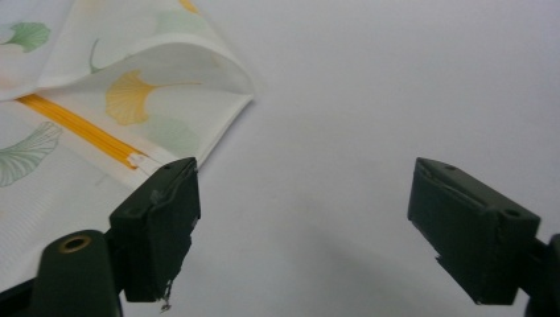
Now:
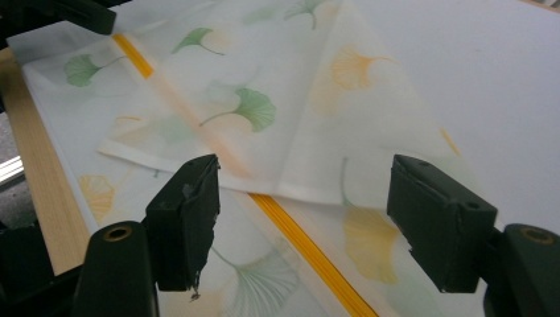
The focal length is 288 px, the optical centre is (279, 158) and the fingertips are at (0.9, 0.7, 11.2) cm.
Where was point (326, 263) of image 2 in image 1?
[86, 125]
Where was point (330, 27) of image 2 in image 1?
out of view
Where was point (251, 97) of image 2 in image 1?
[26, 28]
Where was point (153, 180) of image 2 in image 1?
out of view
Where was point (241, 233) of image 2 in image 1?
[3, 129]
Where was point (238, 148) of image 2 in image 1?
[7, 68]
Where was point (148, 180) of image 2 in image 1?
out of view
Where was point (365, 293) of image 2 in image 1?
[119, 135]
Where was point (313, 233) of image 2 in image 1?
[77, 108]
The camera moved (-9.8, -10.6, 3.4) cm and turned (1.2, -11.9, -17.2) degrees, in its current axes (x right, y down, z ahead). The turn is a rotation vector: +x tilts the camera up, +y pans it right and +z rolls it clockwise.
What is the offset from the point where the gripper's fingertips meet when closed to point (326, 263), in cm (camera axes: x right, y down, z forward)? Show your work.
In image 1: (86, 125)
Lens distortion: small
With the camera's turn undone = (86, 125) rotated by (-1.2, 11.9, 17.2) degrees = (178, 93)
Disparity in y = 93 − 263 = -170 px
Pixels from centre = 93 − 158 = -65 px
Depth = (focal length × move down − pixels from centre × move ahead) ÷ disparity = (288 × (-10.6) − (-65) × 3.4) ÷ (-170) = (-3052.8 − (-221)) ÷ (-170) = -2831.8 ÷ (-170) = 16.7 cm
Right of the camera = (x − centre x) × depth ÷ focal length = (326 − 279) × 16.7 ÷ 288 = 2.7 cm
Down from the camera = (y − centre y) × depth ÷ focal length = (263 − 158) × 16.7 ÷ 288 = 6.1 cm
From the fingertips = (right, down, depth) − fingertips = (2.7, 6.1, 16.7) − (0.9, 0.7, 11.2) = (1.8, 5.4, 5.5) cm
Between the fingers? no
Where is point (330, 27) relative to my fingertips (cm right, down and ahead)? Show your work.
In image 1: out of view, so can't triangulate
Estimated depth ≈ 32.2 cm
Right of the camera ≈ 5.8 cm
Down from the camera ≈ -14.8 cm
From the fingertips = (right, down, depth) − fingertips = (5.8, -14.8, 32.2) − (0.9, 0.7, 11.2) = (4.9, -15.5, 21.0) cm
Between the fingers? no
